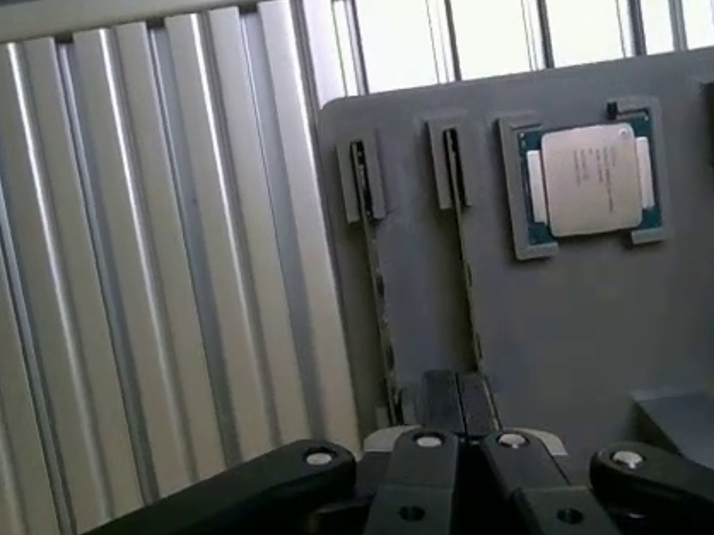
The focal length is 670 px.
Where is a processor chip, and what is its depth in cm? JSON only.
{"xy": [596, 195], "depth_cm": 26.8}
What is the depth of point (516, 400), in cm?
28.9
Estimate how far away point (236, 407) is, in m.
0.296
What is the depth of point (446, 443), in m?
0.115
